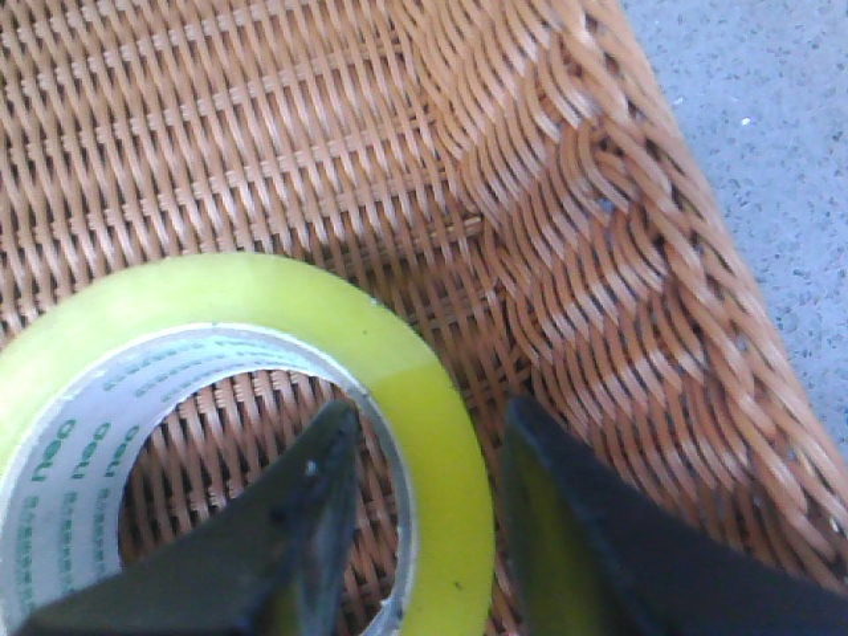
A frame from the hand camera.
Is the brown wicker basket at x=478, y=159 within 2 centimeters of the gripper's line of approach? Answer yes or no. no
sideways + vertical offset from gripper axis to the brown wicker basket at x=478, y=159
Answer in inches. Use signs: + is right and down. 0.7, -1.6
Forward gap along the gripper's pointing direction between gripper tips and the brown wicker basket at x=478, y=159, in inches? 3.6
